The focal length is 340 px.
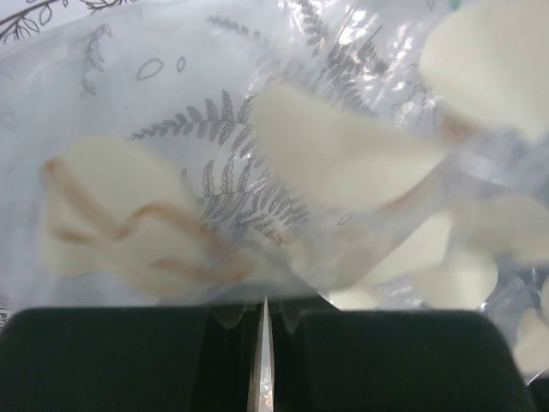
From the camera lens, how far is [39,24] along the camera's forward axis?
8.2cm

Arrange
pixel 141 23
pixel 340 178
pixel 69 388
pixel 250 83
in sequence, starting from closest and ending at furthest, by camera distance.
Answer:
pixel 69 388, pixel 141 23, pixel 250 83, pixel 340 178

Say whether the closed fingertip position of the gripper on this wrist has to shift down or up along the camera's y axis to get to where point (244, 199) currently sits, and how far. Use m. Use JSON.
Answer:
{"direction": "up", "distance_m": 0.022}

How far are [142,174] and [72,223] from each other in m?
0.029

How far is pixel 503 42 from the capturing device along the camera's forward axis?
13.1 cm

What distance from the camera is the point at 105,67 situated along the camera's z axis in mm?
92

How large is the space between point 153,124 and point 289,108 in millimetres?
47

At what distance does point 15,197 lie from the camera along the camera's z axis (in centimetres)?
10.1

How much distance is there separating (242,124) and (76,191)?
59 mm

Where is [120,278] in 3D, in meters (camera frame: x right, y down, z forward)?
(-0.058, 0.027, 0.131)

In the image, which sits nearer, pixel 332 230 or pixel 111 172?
pixel 111 172

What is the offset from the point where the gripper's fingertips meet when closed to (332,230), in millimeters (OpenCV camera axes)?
(29, -9, -3)

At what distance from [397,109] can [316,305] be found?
0.095 m

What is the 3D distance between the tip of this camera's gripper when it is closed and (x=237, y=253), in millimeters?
14

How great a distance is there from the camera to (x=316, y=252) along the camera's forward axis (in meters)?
0.151

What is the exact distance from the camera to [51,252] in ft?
0.377

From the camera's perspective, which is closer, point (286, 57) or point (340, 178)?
point (286, 57)

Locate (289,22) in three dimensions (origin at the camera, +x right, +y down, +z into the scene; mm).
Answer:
(7, -59, 106)

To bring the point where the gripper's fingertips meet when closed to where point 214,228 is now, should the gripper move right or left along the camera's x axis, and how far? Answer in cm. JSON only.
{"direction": "left", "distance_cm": 2.0}

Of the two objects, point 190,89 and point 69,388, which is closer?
point 69,388

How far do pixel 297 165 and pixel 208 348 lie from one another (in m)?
0.104

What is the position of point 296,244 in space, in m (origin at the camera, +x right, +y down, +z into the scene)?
(0.012, 0.015, 0.147)

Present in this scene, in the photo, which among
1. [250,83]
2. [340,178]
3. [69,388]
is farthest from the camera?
[340,178]

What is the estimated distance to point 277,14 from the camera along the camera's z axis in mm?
103

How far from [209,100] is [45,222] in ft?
0.219

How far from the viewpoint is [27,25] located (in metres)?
0.082

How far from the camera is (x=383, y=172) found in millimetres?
138
